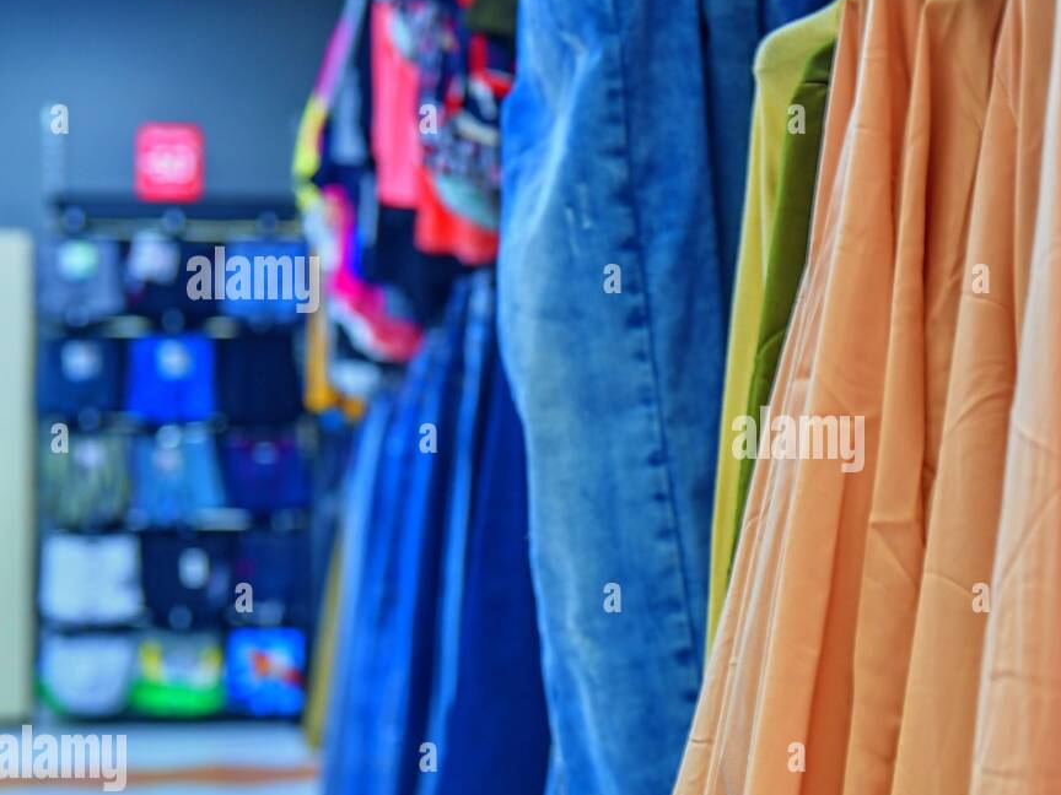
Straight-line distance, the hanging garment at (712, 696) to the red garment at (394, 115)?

Around 178.2 centimeters.

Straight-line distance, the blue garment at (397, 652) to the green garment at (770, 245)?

Around 154.3 centimeters.

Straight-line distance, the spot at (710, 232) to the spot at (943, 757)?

Around 60.4 centimeters.

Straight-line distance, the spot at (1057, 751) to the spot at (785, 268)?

Around 49.2 centimeters.

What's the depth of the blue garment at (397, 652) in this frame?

About 318.6 centimeters.

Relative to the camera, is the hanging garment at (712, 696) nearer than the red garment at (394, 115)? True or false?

True

